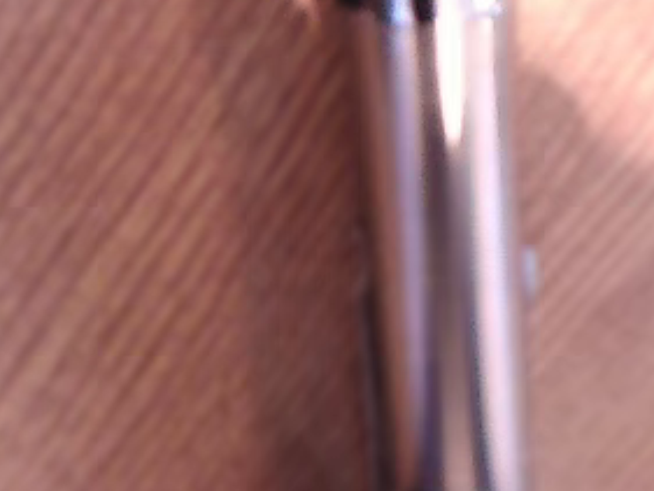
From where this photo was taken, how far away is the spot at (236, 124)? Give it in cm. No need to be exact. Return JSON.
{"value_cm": 12}
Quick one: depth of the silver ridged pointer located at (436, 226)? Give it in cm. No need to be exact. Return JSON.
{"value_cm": 11}
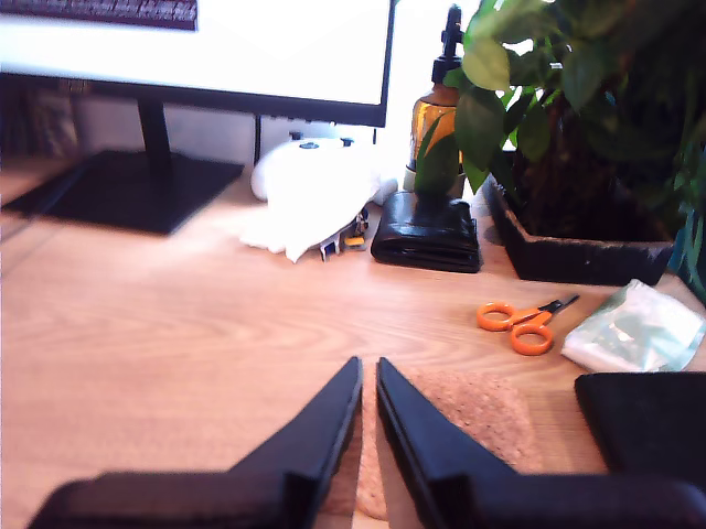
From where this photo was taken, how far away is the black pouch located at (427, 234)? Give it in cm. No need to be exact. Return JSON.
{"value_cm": 44}
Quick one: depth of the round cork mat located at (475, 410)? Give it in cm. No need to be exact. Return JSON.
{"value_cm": 29}
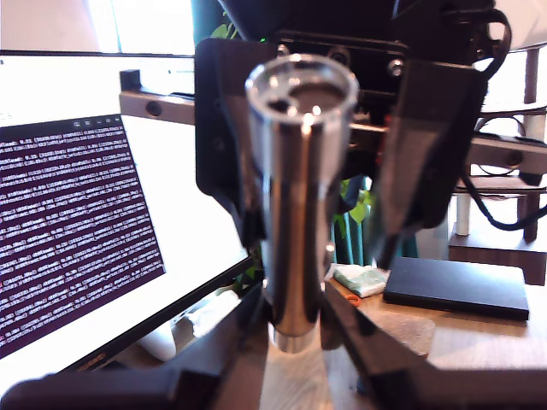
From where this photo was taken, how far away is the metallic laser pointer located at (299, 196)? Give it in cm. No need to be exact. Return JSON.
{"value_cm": 8}
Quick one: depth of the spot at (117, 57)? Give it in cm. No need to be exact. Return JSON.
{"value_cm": 45}
